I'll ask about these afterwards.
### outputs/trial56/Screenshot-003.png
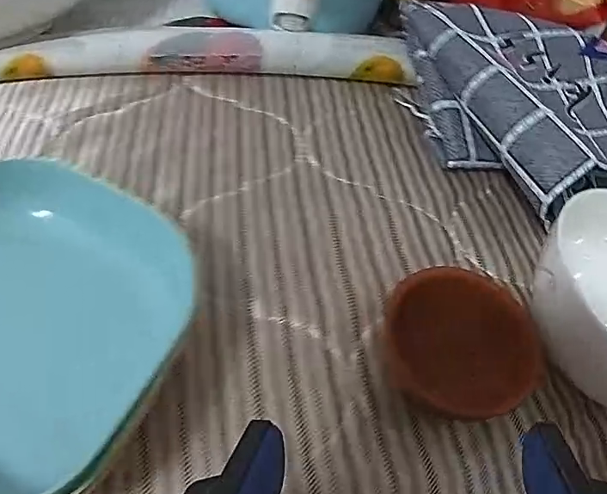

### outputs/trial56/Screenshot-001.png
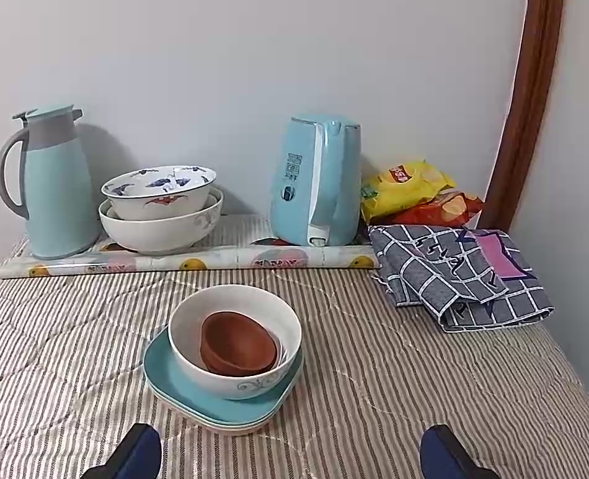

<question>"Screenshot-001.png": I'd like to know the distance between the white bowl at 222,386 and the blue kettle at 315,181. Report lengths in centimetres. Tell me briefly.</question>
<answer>The distance is about 33.8 cm.</answer>
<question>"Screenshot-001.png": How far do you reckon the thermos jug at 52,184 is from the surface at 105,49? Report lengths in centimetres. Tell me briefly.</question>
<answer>The distance is about 25.1 cm.</answer>
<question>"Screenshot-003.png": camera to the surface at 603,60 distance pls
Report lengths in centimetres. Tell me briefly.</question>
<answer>It's 34.5 cm away.</answer>
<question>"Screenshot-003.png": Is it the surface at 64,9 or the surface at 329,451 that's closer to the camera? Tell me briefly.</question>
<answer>Should be the surface at 329,451.</answer>
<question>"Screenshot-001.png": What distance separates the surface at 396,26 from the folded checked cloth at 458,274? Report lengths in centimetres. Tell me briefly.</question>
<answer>I'd say 45.2 cm.</answer>
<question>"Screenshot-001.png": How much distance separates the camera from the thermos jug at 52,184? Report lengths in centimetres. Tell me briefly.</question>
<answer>48.9 cm from the camera.</answer>
